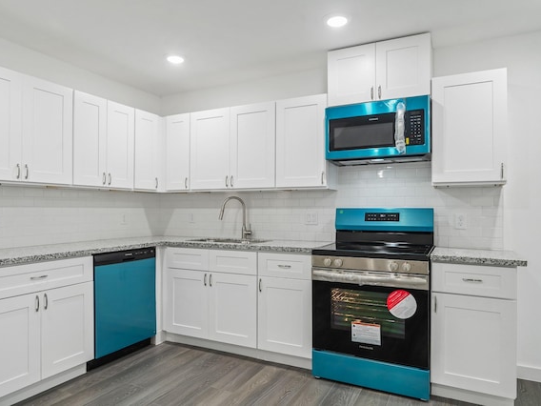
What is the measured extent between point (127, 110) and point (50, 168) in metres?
0.98

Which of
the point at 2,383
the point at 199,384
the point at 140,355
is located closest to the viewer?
the point at 2,383

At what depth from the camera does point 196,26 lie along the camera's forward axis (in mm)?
2694

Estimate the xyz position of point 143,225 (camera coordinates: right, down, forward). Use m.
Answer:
(-1.43, 0.25, 4.20)

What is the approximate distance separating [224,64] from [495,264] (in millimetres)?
2692

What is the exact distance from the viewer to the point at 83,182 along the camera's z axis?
10.2 feet

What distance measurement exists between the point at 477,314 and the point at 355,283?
767mm

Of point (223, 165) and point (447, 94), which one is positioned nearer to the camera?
point (447, 94)

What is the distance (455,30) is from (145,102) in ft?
10.3

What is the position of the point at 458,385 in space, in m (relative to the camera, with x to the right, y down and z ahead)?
(1.21, 1.17, 2.39)

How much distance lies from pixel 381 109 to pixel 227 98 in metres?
1.79

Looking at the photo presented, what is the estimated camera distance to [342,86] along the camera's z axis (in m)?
3.02

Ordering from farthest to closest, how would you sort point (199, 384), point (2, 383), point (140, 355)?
point (140, 355) > point (199, 384) > point (2, 383)

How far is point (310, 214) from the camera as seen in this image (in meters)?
3.50

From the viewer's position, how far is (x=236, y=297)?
10.4 feet

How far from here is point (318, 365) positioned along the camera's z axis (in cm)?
274

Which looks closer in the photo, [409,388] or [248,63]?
[409,388]

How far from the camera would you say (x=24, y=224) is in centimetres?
300

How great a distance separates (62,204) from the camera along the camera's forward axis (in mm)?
3314

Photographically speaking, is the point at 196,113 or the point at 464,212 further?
the point at 196,113

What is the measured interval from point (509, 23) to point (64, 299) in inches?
146

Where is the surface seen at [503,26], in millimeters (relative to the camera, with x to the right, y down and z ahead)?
(1671, -1268, 2680)

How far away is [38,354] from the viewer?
97.6 inches
